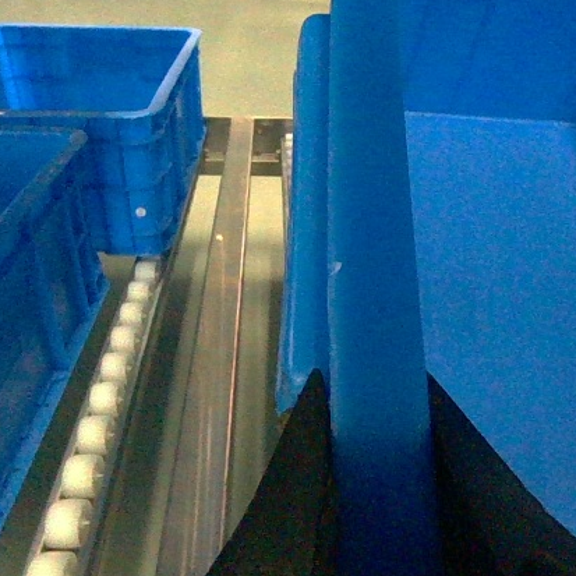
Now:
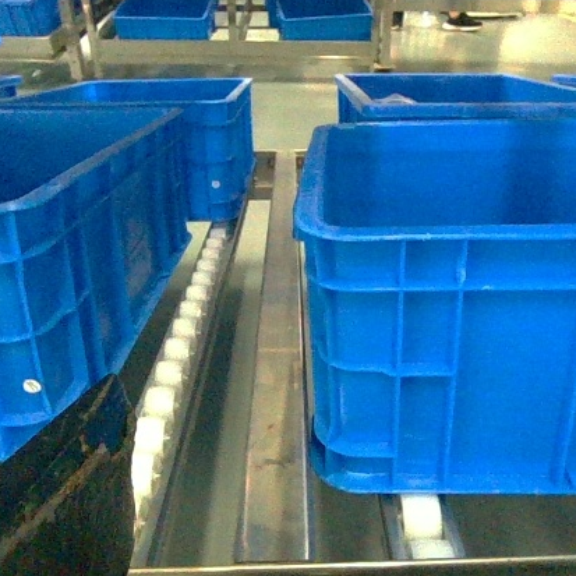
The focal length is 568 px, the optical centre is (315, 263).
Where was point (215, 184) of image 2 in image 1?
[140, 212]
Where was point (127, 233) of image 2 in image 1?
out of view
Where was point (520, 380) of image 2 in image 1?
out of view
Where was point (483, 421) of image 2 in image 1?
out of view
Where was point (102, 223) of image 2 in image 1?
out of view
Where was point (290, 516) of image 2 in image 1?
out of view
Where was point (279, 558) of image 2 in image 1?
out of view
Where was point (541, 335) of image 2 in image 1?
out of view
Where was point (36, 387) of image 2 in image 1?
out of view
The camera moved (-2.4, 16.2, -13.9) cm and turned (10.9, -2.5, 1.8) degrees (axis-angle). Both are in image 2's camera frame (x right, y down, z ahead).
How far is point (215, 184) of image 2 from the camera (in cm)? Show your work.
In image 1: (140, 212)
Lens distortion: small
Corrected for the turn = (140, 212) rotated by (-10.9, 2.5, -1.8) degrees = (167, 325)
Shift in y = 325 − 184 = 141 px
Pixels from centre = 325 − 263 = 62 px
Depth = (focal length × move down − pixels from centre × move ahead) ÷ shift = (568 × 16.2 − 62 × (-13.9)) ÷ 141 = (9201.6 − (-861.8)) ÷ 141 = 10063.4 ÷ 141 = 71.4 cm
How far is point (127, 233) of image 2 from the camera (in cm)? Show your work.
In image 1: out of view, so can't triangulate
Estimated depth ≈ 45.7 cm
